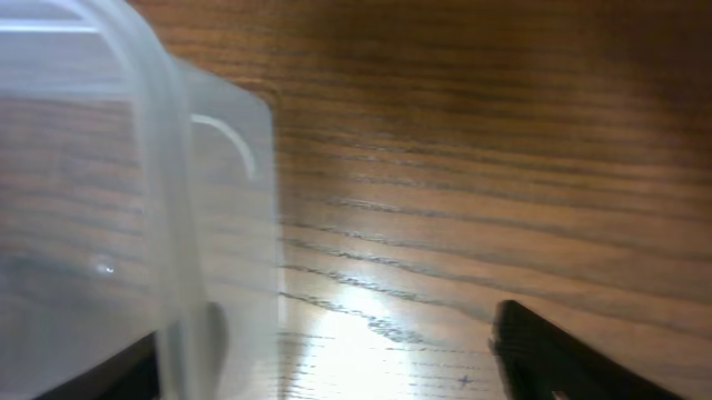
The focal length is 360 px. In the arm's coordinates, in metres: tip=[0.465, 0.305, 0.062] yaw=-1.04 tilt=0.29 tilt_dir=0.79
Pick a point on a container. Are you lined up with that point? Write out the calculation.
Container: pixel (139, 228)
Going straight down, the gripper lands at: (365, 253)
Error right in the image ≈ -0.107 m
Error up in the image ≈ 0.009 m
Image right, in the arm's axes = (cos(yaw), sin(yaw)) = (cos(-1.04), sin(-1.04)) = (0.506, -0.862)
Image up, in the arm's axes = (-sin(yaw), cos(yaw)) = (0.862, 0.506)
Move = error right * image right + error up * image up = -0.107 * (0.506, -0.862) + 0.009 * (0.862, 0.506) = (-0.046, 0.097) m
New position = tip + move = (0.465, 0.305) + (-0.046, 0.097) = (0.419, 0.402) m
Length of the move = sqrt((-0.046)^2 + 0.097^2) = 0.107 m
Lined up (within 0.02 m)? 0.107 >= 0.02, so no
